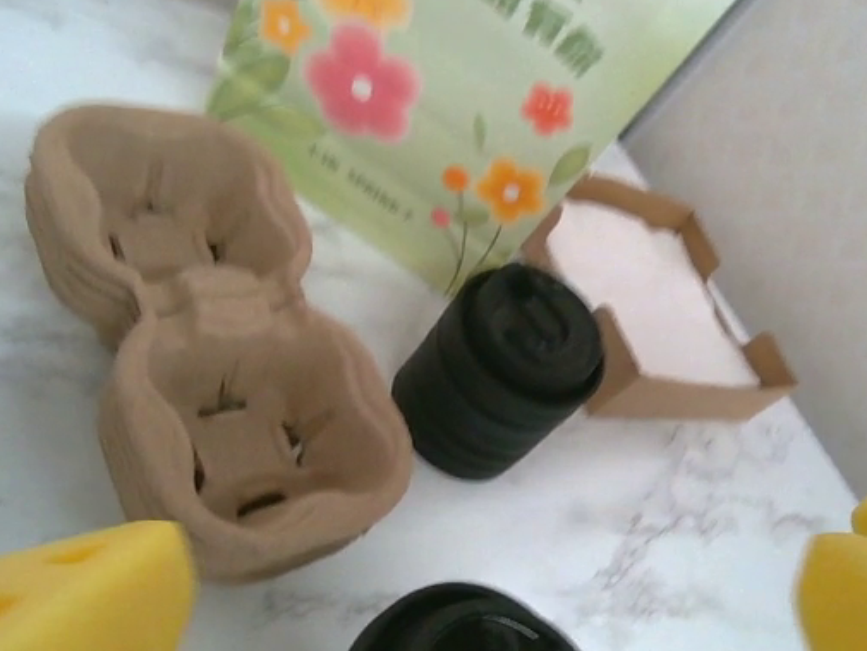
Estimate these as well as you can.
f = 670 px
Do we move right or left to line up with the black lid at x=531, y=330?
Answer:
Right.
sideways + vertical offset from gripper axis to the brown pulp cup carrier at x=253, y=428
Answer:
Left by 107 mm and down by 100 mm.
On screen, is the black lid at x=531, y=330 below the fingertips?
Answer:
No.
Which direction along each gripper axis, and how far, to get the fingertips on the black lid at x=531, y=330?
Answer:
Right by 16 mm, down by 84 mm and forward by 231 mm.
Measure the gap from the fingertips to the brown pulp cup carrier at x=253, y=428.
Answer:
223 mm.
